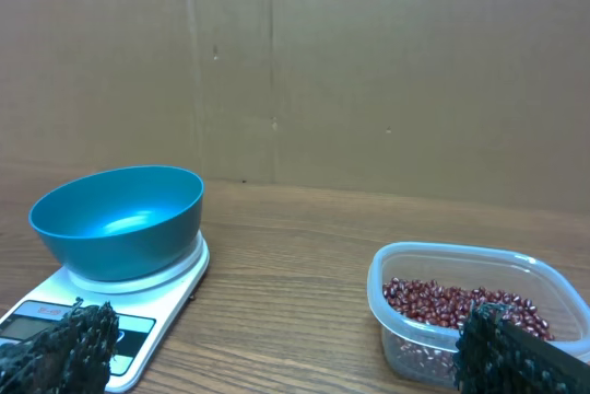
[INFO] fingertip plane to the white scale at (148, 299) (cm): 19.6
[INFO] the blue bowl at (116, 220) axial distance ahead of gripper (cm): 30.7
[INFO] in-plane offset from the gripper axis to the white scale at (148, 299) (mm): left 140, down 162
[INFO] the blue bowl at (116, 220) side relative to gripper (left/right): left
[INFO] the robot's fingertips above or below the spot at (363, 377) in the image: above
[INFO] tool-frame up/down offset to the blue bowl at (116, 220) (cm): down 13.6
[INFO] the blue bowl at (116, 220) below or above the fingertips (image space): above
